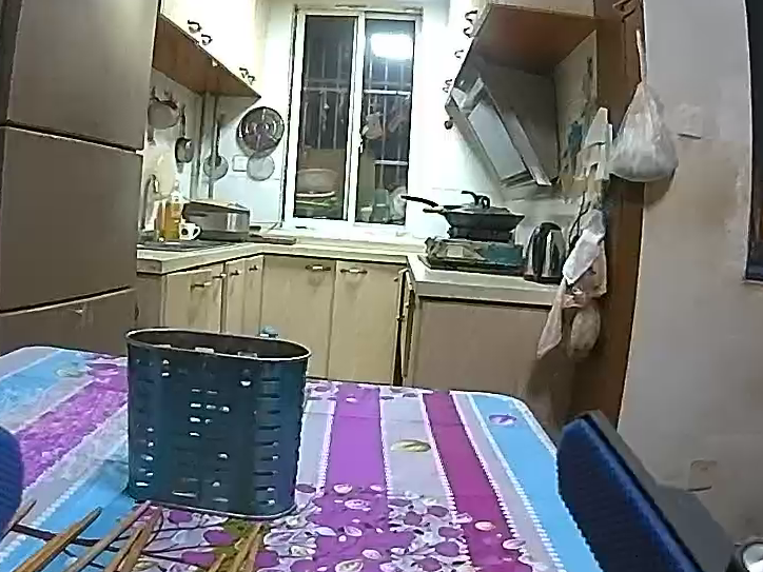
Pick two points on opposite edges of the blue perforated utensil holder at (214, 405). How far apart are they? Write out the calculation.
Physical size: about 14.4 cm
Edges: (128, 415), (301, 431)
Size in pixels = sqrt((301 - 128)^2 + (431 - 415)^2) = 174 px
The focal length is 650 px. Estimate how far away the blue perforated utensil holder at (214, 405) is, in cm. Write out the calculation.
Depth = focal length * physical size / size in pixels = 650 * 14.4 / 174 = 53.8 cm
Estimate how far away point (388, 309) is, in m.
3.379
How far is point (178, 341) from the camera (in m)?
0.565
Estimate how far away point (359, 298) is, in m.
3.411
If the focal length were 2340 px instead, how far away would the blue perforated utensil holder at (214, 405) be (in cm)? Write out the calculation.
Depth = focal length * physical size / size in pixels = 2340 * 14.4 / 174 = 193.7 cm
